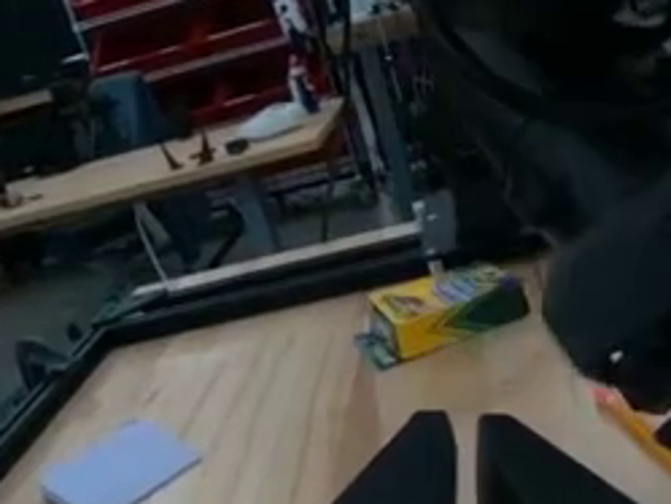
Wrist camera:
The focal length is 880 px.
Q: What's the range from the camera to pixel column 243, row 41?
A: Depth: 411.1 cm.
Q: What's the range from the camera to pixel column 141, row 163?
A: Depth: 282.8 cm.
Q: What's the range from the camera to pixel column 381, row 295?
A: Depth: 67.0 cm.
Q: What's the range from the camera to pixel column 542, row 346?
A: Depth: 56.7 cm.
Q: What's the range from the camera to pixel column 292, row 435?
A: Depth: 55.2 cm.
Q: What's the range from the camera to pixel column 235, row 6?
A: Depth: 421.3 cm.
